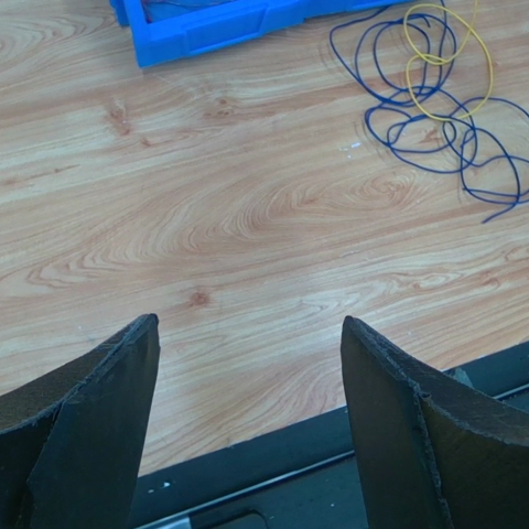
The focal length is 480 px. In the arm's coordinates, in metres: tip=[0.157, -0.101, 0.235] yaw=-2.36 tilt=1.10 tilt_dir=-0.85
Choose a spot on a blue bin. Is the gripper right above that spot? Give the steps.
Blue bin: pixel (205, 30)
Where the gripper would land: (215, 356)
Gap right in the image ≈ -0.017 m
Gap up in the image ≈ 0.257 m
Image right, in the arm's axes = (cos(yaw), sin(yaw)) = (cos(-2.36), sin(-2.36)) = (-0.710, -0.704)
Image up, in the arm's axes = (-sin(yaw), cos(yaw)) = (0.704, -0.710)
Move = gap right * image right + gap up * image up = -0.017 * (-0.710, -0.704) + 0.257 * (0.704, -0.710) = (0.193, -0.171) m
Target = tip + move = (0.157, -0.101) + (0.193, -0.171) = (0.350, -0.272) m
Distance to move = sqrt(0.193^2 + (-0.171)^2) = 0.258 m
Lined up (within 0.02 m)? 0.258 >= 0.02, so no
